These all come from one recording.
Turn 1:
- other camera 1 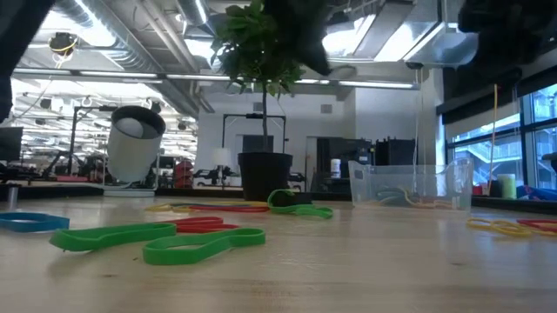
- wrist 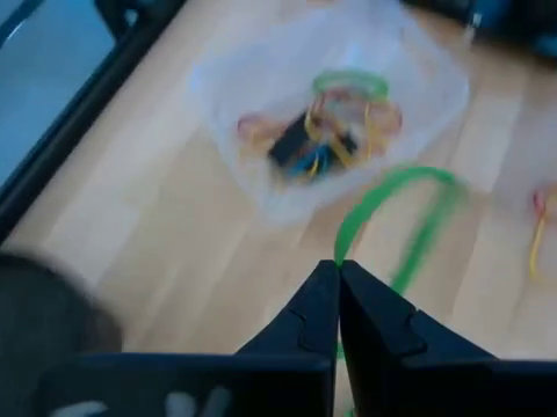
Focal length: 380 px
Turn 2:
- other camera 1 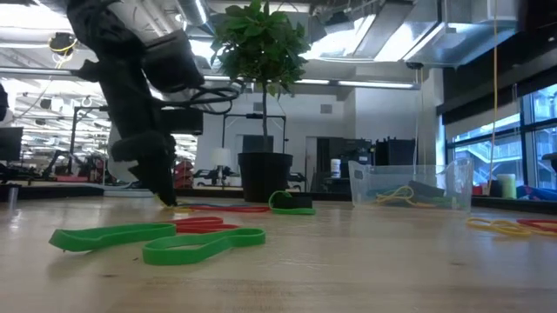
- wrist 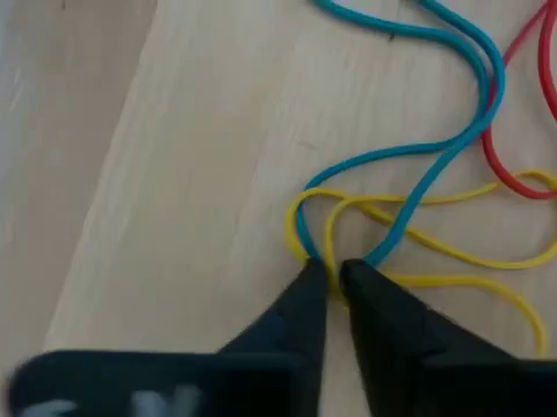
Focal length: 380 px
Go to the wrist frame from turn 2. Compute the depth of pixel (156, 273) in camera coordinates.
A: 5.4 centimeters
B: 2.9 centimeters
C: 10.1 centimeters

C

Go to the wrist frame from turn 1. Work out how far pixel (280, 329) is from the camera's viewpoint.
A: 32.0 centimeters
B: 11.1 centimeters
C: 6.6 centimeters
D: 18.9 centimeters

C

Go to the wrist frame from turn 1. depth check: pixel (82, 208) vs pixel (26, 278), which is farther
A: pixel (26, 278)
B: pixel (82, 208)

B

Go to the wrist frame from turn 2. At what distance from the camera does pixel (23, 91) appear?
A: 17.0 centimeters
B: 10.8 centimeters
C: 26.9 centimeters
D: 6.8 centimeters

B

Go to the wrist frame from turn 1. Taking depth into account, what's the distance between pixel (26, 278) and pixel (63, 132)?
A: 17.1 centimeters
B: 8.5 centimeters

A

